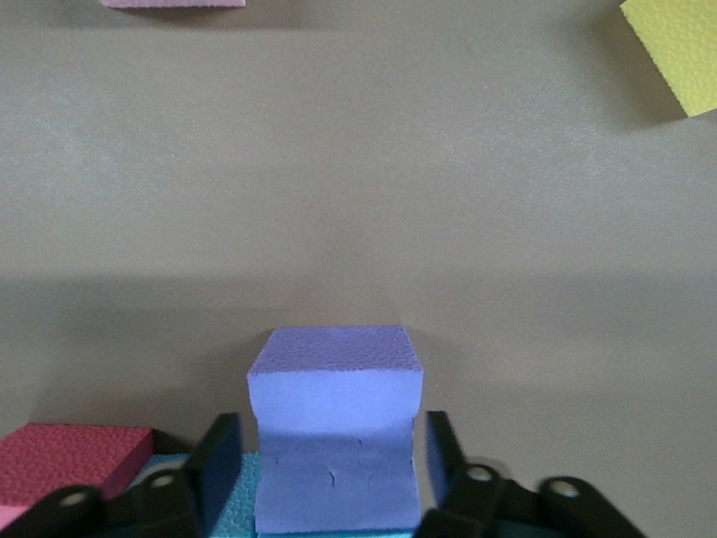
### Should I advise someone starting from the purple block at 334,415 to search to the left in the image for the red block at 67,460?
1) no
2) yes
2

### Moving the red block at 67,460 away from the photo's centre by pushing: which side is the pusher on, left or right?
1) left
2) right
2

